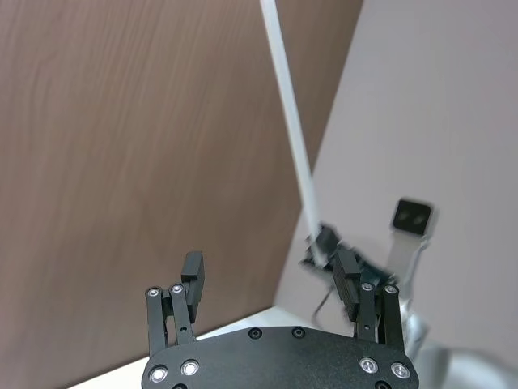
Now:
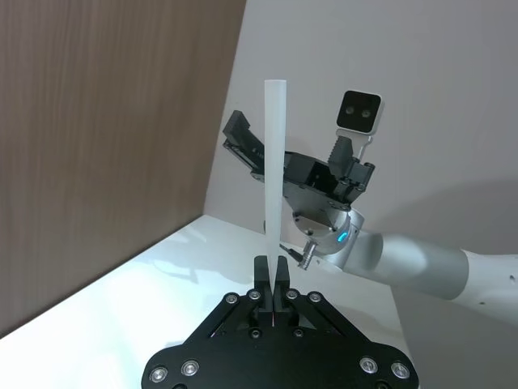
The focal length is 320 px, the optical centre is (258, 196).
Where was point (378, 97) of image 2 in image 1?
[428, 207]
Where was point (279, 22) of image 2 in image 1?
[355, 136]
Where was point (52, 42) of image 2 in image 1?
[169, 153]
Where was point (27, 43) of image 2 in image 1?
[154, 154]
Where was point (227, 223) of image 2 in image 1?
[295, 318]
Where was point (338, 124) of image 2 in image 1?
[395, 226]
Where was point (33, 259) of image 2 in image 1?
[120, 317]
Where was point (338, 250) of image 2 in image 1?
hidden
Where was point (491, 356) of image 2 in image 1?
out of view
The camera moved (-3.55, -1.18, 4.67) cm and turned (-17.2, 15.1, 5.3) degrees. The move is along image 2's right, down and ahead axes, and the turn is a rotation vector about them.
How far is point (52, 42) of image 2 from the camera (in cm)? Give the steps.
In image 1: (169, 153)
Lens distortion: small
With the camera's turn undone = (169, 153) rotated by (17.2, -15.1, -5.3) degrees = (44, 50)
Disparity in x = 44 − 52 = -8 px, too small to triangulate
Estimated depth ≈ 31.1 cm
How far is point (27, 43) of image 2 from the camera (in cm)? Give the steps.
In image 1: (154, 154)
Lens distortion: small
With the camera's turn undone = (154, 154) rotated by (17.2, -15.1, -5.3) degrees = (23, 51)
Disparity in y = 51 − 43 = 8 px, too small to triangulate
Estimated depth ≈ 28.8 cm
